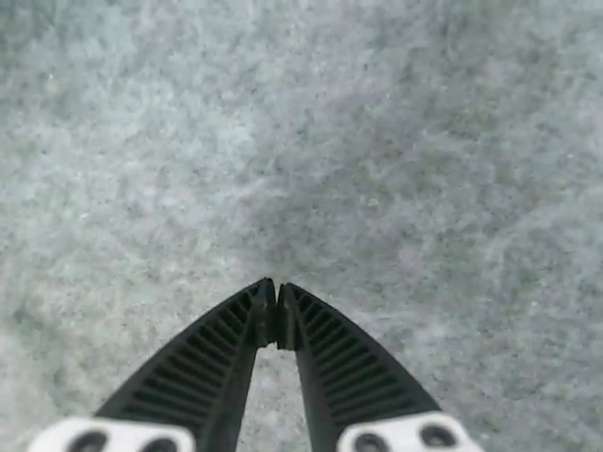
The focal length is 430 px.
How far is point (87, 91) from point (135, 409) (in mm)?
87

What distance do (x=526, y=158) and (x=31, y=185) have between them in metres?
0.142

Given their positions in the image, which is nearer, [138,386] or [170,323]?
[138,386]

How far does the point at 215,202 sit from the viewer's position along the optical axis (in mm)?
125

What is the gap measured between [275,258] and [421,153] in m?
0.052

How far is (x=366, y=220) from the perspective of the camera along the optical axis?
0.408 feet

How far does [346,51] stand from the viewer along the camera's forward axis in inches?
4.65

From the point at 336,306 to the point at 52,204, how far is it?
89 mm

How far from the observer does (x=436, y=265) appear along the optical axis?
4.94 inches

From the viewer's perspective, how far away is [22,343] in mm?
133

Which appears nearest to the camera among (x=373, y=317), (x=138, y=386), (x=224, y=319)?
(x=138, y=386)

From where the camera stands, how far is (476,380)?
0.130m

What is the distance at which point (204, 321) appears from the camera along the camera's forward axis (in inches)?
4.04

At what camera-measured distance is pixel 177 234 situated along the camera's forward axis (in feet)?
0.414

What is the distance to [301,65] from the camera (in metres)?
0.119

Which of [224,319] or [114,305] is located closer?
[224,319]

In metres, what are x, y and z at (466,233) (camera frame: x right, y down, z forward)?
(0.049, 0.004, 0.124)

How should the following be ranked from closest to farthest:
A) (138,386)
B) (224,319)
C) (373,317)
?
(138,386) < (224,319) < (373,317)

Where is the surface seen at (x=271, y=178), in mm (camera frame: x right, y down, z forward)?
(-7, -12, 123)

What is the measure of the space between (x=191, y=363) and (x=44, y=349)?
0.228 feet

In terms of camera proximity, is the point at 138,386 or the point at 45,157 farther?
the point at 45,157

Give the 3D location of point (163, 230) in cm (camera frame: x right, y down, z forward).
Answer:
(-3.9, 0.3, 12.6)

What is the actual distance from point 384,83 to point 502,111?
0.034 meters
